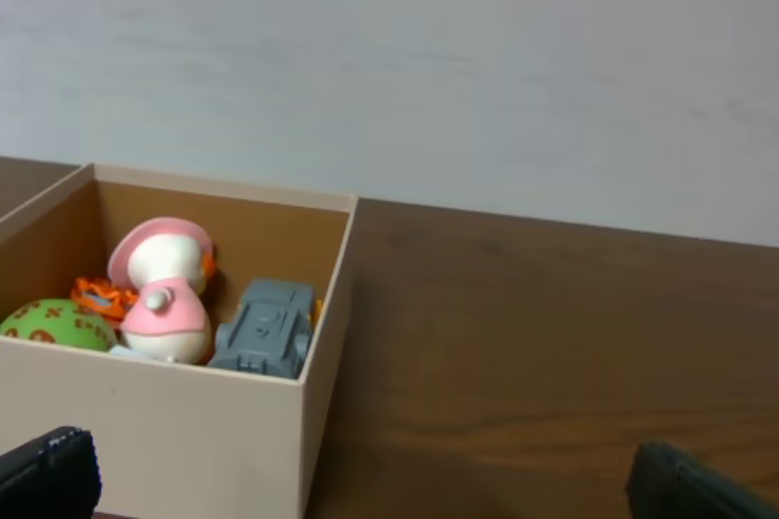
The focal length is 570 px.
**Under 60 cm from my fingertips to the pink toy at (163, 262)?
a) No
b) Yes**
b

**side-to-side offset of the green ball at (55, 320) from fingertips
a) left: 15.5 cm
b) right: 15.5 cm**
a

**What's the approach-axis offset to the green ball at (55, 320) from the fingertips?
a) 4.9 cm
b) 17.8 cm
c) 9.3 cm**
b

